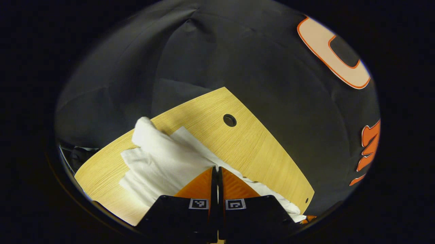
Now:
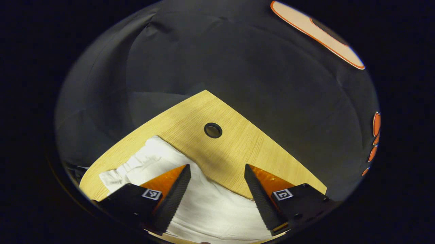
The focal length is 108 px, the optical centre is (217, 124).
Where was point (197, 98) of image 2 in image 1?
[218, 92]
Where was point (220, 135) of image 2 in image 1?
[234, 125]
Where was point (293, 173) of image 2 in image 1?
[286, 169]
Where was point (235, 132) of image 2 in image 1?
[245, 125]
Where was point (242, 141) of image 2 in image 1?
[250, 133]
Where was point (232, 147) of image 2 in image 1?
[242, 136]
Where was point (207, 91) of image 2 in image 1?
[225, 88]
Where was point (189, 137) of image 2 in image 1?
[210, 124]
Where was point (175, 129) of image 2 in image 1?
[198, 116]
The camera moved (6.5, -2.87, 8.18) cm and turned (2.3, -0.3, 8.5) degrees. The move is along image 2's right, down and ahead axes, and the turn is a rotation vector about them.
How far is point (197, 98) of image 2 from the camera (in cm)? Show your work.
In image 1: (218, 92)
Lens distortion: too large to triangulate
Estimated depth ≈ 43.1 cm
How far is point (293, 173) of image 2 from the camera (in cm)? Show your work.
In image 1: (286, 169)
Lens distortion: too large to triangulate
Estimated depth ≈ 35.1 cm
